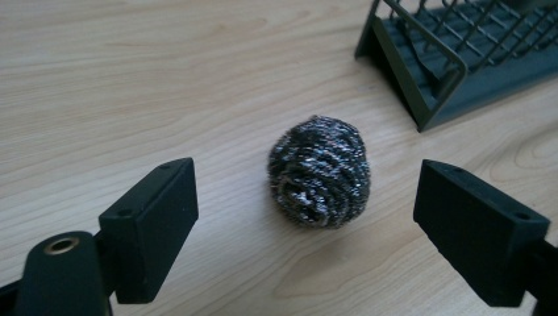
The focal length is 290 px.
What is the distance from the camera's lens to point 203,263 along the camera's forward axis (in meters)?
0.151

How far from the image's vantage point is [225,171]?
0.181 m

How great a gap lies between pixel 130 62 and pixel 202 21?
7.8 centimetres

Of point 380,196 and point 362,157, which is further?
point 380,196

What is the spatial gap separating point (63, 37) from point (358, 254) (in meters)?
0.274

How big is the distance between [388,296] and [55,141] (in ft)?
0.717

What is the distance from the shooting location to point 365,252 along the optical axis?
0.539 feet

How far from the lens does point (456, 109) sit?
0.220 m

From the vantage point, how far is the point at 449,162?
20.7 centimetres

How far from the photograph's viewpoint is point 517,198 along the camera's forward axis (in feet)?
0.647

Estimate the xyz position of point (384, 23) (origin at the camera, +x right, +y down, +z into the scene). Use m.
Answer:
(0.084, -0.105, 0.222)

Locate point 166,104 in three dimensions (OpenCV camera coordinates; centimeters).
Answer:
(-8.0, -3.8, 20.4)

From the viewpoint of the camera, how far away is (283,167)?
5.86 inches

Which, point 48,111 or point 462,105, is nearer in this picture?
point 48,111

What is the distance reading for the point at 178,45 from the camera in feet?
0.786

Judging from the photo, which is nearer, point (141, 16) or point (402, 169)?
point (402, 169)

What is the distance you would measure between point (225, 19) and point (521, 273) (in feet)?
0.911

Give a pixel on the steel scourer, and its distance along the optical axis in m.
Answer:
[320, 171], 0.134 m
